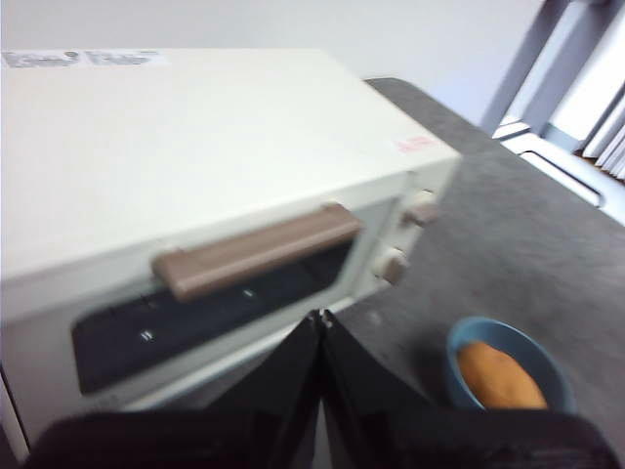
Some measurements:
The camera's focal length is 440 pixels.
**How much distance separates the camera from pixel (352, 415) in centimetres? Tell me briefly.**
Around 7.7 cm.

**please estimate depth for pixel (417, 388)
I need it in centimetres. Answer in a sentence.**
The camera is 45.6 cm from pixel (417, 388).

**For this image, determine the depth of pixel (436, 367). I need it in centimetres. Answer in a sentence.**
I'd estimate 48.1 cm.

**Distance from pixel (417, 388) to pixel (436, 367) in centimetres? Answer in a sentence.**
It's about 3.8 cm.

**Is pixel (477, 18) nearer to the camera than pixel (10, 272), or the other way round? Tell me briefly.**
Closer: pixel (10, 272)

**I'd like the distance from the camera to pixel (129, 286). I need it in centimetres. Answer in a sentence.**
It's 25.0 cm away.

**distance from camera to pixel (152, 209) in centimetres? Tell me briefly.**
Depth: 25.3 cm.

